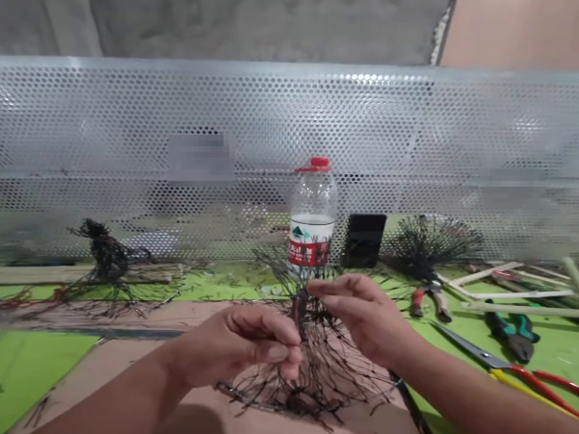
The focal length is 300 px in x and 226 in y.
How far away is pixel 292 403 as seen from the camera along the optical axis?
11.46 inches

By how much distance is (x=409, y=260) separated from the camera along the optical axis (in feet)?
2.18

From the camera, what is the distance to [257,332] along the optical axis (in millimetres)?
253

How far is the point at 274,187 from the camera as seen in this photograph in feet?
3.56

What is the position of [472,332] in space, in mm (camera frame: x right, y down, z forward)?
(291, 242, 449)

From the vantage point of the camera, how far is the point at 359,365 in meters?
0.36

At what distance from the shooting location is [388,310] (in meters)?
0.30

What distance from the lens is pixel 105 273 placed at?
54.3cm

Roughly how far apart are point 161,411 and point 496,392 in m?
0.29

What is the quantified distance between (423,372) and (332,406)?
11.8cm

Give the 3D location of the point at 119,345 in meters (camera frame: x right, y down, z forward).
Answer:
(-0.254, 0.250, 0.403)

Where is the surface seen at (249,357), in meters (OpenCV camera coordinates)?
(-0.033, 0.151, 0.223)

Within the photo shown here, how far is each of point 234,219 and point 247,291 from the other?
54.7cm

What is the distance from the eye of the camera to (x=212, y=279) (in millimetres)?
640

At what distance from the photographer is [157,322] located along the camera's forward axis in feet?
1.53
